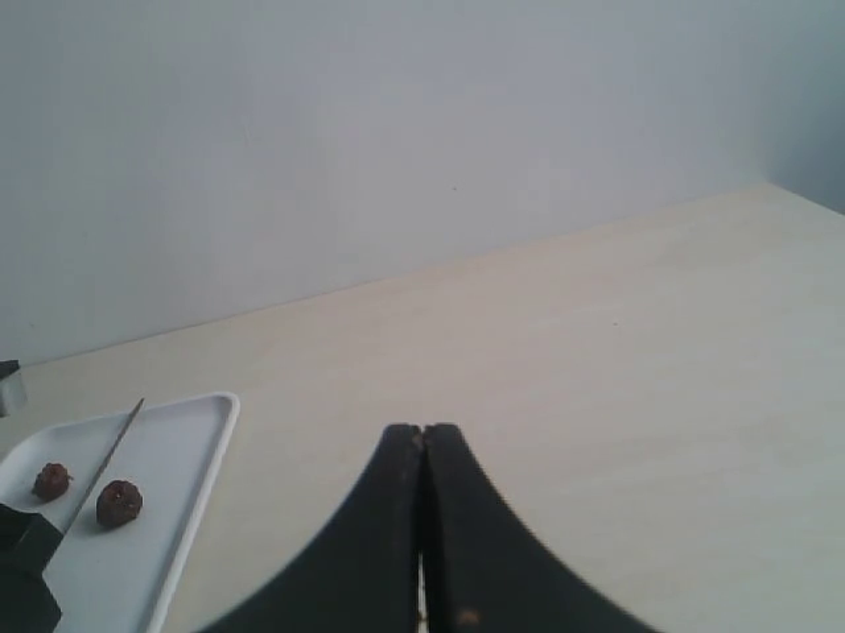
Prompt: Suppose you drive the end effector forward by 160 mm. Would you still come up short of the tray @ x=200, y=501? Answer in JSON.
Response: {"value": true}

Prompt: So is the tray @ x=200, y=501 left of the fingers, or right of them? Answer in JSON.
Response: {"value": "left"}

